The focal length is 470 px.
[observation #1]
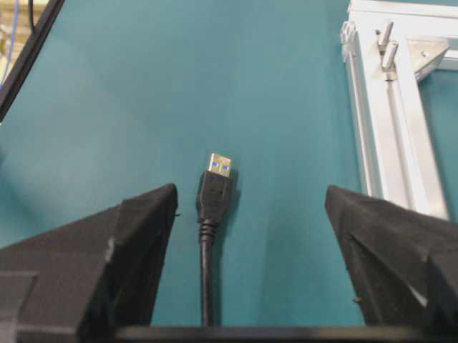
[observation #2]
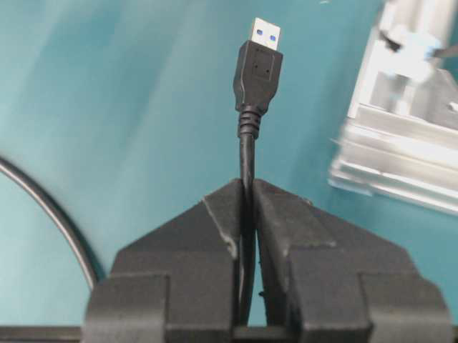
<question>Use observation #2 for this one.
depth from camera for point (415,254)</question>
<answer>approximately 21.7 centimetres</answer>
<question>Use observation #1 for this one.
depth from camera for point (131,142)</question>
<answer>approximately 24.9 centimetres</answer>
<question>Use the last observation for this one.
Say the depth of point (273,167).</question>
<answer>approximately 23.1 centimetres</answer>
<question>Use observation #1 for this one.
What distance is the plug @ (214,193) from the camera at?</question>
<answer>approximately 22.9 centimetres</answer>
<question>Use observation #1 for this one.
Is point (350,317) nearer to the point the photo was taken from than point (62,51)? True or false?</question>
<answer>true</answer>
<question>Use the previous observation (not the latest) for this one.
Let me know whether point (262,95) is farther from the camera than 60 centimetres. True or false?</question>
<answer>false</answer>
